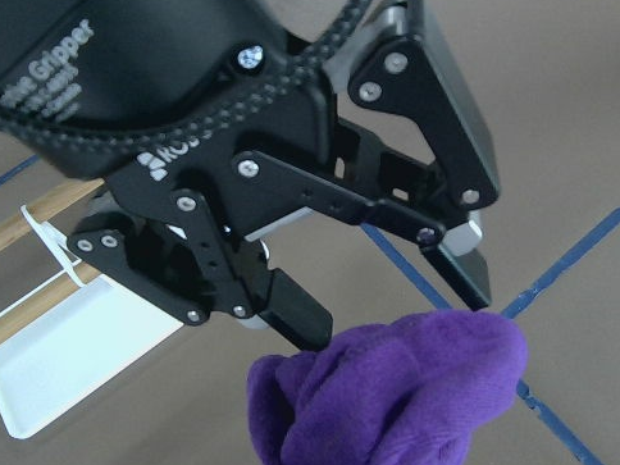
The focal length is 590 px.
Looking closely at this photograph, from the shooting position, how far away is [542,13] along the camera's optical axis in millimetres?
570

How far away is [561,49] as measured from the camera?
1.800 feet

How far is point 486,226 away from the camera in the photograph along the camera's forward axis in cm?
48.4

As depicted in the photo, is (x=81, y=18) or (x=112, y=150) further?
(x=112, y=150)

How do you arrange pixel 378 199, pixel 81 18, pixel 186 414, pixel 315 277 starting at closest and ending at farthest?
pixel 81 18, pixel 378 199, pixel 186 414, pixel 315 277

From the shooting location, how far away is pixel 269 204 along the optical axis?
18.0 centimetres

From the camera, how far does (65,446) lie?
0.460 m

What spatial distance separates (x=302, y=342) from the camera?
23.4cm

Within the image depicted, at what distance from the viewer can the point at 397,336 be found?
177 mm

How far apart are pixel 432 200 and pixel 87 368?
39.1 cm

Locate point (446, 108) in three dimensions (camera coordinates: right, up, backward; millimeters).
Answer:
(36, 33, -155)

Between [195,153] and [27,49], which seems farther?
[195,153]

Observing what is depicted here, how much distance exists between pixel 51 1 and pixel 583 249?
0.435 m

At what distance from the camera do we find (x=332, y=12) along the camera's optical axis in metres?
0.615

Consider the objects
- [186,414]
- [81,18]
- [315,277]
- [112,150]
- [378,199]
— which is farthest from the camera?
[315,277]

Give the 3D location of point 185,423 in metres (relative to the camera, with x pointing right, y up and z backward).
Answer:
(-0.094, -0.143, -0.453)

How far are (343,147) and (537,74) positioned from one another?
1.385ft

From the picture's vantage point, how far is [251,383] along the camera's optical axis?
0.667ft

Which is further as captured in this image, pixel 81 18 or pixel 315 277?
pixel 315 277

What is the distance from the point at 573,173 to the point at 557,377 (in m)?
0.172

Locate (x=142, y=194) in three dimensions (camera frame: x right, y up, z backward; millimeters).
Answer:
(-50, 12, -177)

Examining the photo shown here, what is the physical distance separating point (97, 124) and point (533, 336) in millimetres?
378

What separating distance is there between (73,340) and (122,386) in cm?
6.2
